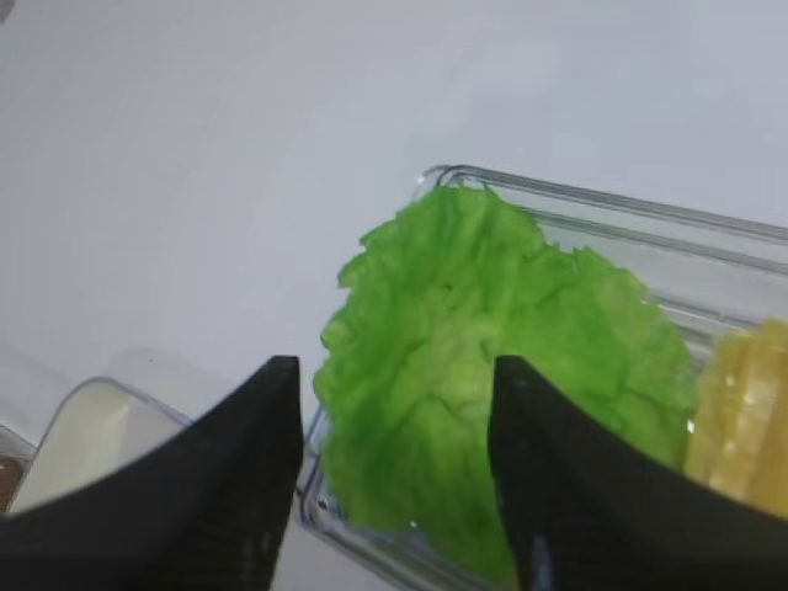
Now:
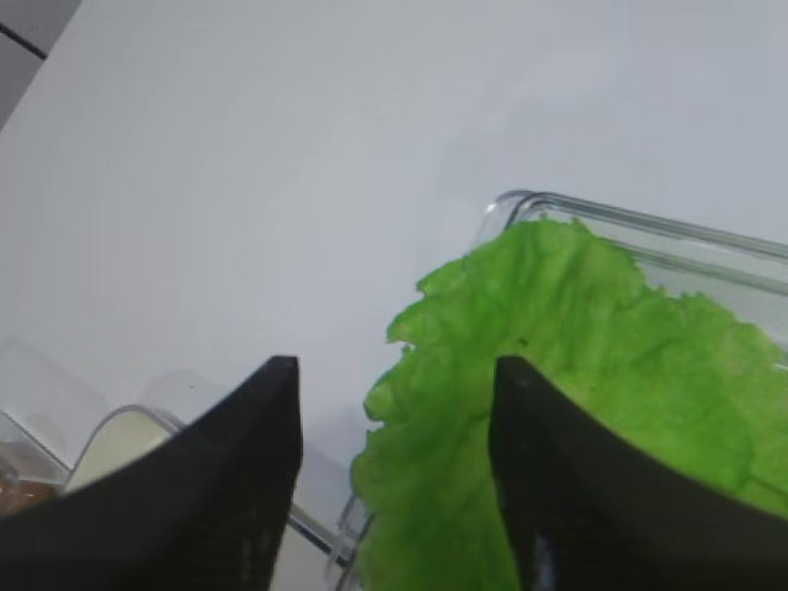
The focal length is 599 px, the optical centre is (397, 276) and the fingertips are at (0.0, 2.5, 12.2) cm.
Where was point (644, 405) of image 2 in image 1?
[546, 337]
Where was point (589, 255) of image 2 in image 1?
[498, 216]
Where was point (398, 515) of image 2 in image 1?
[352, 421]
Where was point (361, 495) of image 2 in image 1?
[324, 404]
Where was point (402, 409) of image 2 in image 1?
[351, 331]
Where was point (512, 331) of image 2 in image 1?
[439, 276]
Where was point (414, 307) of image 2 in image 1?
[358, 258]
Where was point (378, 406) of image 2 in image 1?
[333, 339]
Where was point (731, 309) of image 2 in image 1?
[610, 258]
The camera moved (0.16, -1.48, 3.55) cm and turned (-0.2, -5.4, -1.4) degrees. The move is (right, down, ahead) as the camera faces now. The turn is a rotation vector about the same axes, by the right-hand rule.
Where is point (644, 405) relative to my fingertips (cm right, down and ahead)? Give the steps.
In image 1: (546, 337)
Lens distortion: small
With the camera's turn undone = (546, 337) rotated by (0.2, 5.4, 1.4) degrees = (606, 341)
Disparity in y = 341 − 405 = -64 px
Pixels from centre = 341 − 276 = 65 px
Depth = (focal length × move down − pixels from centre × move ahead) ÷ disparity = (599 × (-1.48) − 65 × 3.55) ÷ (-64) = (-886.52 − 230.75) ÷ (-64) = -1117.27 ÷ (-64) = 17.5 cm
Right of the camera = (x − centre x) × depth ÷ focal length = (644 − 397) × 17.5 ÷ 599 = 7.2 cm
Down from the camera = (y − centre y) × depth ÷ focal length = (405 − 276) × 17.5 ÷ 599 = 3.8 cm
From the fingertips = (right, down, depth) − fingertips = (7.2, 3.8, 17.5) − (0.0, 2.5, 12.2) = (7.2, 1.3, 5.3) cm
Between the fingers? no
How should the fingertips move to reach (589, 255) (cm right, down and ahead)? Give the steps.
In image 1: (498, 216)
Lens distortion: small
With the camera's turn undone = (498, 216) rotated by (0.2, 5.4, 1.4) degrees = (559, 216)
Disparity in y = 216 − 255 = -39 px
Pixels from centre = 216 − 276 = -60 px
Depth = (focal length × move down − pixels from centre × move ahead) ÷ disparity = (599 × (-1.48) − (-60) × 3.55) ÷ (-39) = (-886.52 − (-213)) ÷ (-39) = -673.52 ÷ (-39) = 17.3 cm
Right of the camera = (x − centre x) × depth ÷ focal length = (589 − 397) × 17.3 ÷ 599 = 5.5 cm
Down from the camera = (y − centre y) × depth ÷ focal length = (255 − 276) × 17.3 ÷ 599 = -0.6 cm
From the fingertips = (right, down, depth) − fingertips = (5.5, -0.6, 17.3) − (0.0, 2.5, 12.2) = (5.5, -3.1, 5.1) cm
Between the fingers? no
